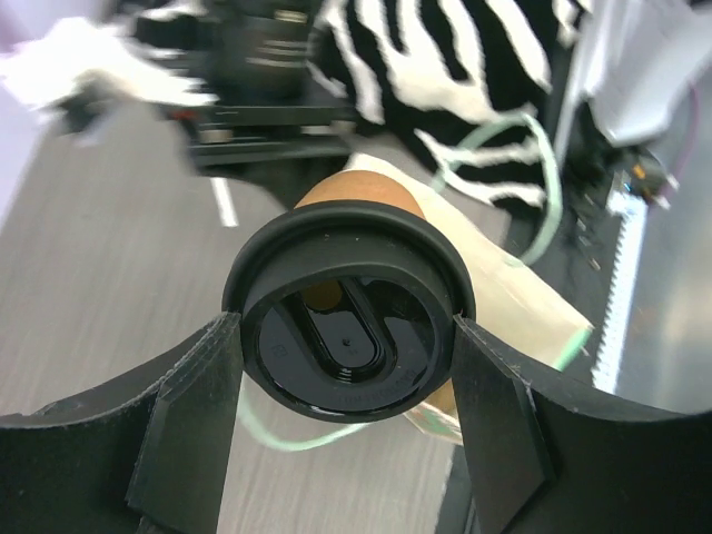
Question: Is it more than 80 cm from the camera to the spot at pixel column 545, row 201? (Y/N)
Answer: N

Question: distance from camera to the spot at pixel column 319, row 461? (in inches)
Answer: ~21.3 in

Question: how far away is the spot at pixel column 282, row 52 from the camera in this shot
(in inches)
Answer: ~8.6 in

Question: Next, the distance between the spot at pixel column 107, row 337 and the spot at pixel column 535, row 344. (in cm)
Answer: ~54.7 cm

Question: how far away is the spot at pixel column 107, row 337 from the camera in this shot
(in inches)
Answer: ~23.2 in

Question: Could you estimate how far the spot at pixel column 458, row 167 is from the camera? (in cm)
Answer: ~57.9 cm

